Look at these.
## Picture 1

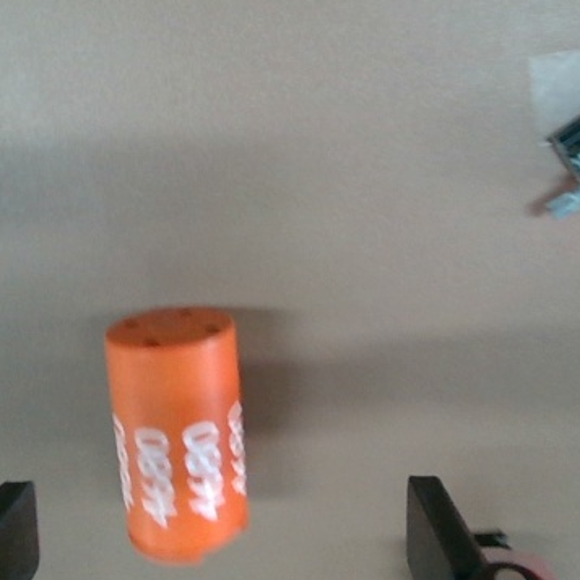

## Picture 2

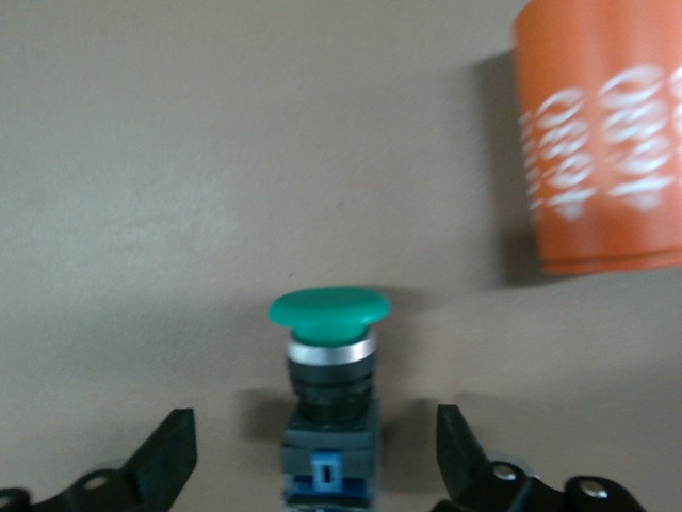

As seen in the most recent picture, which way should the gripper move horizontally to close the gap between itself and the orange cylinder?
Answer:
Right
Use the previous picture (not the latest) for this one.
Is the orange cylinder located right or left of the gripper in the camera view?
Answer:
Left
